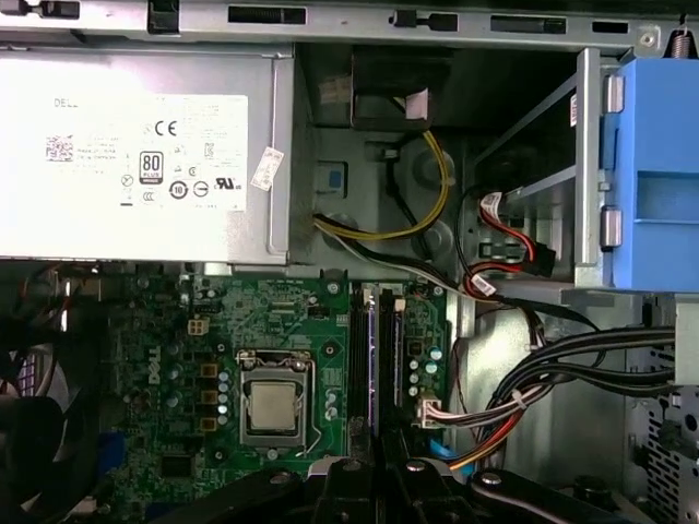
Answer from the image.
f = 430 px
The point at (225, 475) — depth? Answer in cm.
29.8 cm.
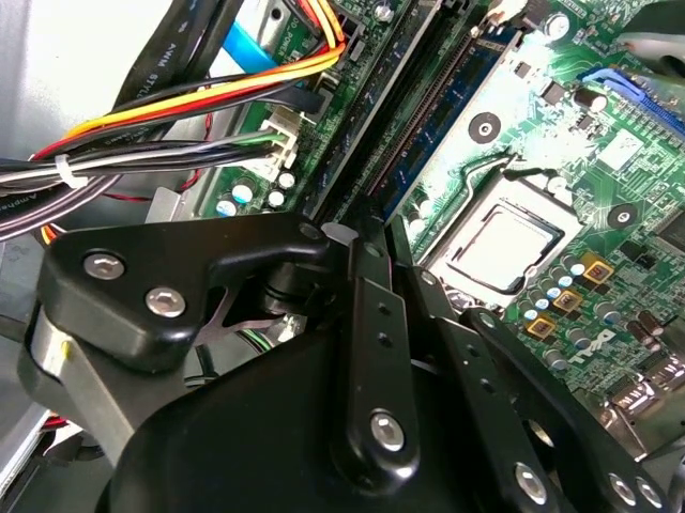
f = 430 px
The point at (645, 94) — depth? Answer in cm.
13.8 cm.
